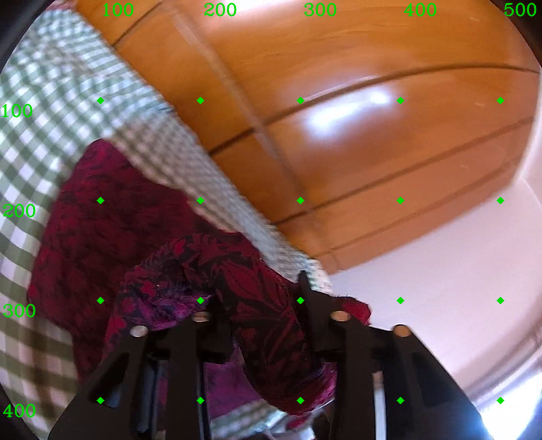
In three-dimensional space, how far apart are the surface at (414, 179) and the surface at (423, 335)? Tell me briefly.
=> I'd say 920 mm.
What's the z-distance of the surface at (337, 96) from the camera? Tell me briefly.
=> 400 mm from the camera.
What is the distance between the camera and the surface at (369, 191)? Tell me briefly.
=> Approximately 684 mm.
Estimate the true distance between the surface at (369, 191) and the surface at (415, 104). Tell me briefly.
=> Just about 357 mm.
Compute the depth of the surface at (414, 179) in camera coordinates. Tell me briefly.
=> Around 662 mm.
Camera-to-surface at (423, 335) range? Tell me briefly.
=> Roughly 867 mm from the viewpoint.
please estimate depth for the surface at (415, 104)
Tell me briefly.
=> I'd estimate 407 mm.
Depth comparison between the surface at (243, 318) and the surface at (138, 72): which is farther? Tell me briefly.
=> The surface at (138, 72), I'd say.
